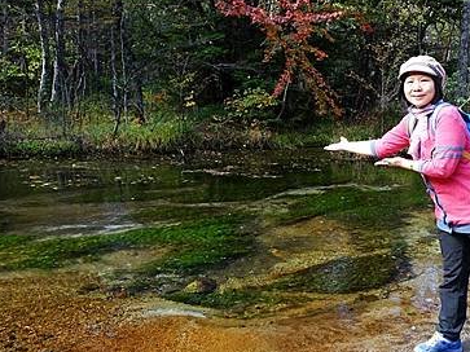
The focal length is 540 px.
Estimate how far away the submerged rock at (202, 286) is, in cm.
418.8
